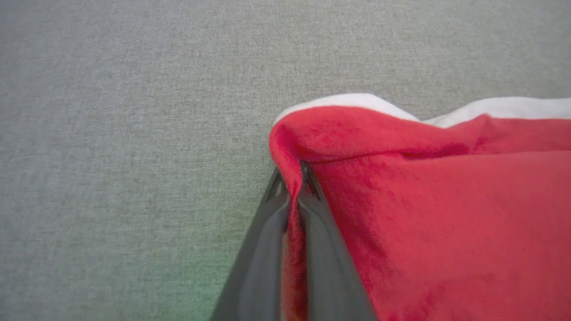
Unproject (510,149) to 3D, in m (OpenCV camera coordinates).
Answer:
(0.117, -0.001, 0.107)

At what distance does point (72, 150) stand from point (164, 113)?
55 mm

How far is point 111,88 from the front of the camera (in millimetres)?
129

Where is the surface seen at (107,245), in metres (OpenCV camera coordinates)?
(-0.084, 0.045, 0.099)

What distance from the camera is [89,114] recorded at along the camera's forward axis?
12.3 cm

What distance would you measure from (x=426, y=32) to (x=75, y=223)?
9.27 inches

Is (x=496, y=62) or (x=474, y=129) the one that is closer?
(x=474, y=129)

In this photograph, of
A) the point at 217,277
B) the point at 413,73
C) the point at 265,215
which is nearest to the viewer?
the point at 265,215

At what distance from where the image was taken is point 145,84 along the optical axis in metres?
0.129

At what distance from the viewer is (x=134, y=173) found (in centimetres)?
11.0

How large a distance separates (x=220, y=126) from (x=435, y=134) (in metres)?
0.112

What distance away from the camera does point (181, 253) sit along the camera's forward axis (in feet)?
0.320

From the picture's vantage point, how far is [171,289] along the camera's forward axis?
0.093m

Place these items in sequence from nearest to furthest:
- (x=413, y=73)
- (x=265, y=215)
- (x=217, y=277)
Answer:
(x=265, y=215) → (x=217, y=277) → (x=413, y=73)

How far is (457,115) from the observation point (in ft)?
0.387

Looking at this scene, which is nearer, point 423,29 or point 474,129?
point 474,129

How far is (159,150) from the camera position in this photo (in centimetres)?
11.4

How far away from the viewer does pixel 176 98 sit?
4.93 inches

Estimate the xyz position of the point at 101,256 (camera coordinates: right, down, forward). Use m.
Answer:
(-0.085, 0.049, 0.098)

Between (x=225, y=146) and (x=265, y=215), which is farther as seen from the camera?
(x=225, y=146)

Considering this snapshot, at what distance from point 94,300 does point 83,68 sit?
0.137m

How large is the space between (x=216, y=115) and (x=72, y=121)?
86 millimetres

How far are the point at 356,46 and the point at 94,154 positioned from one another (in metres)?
0.166
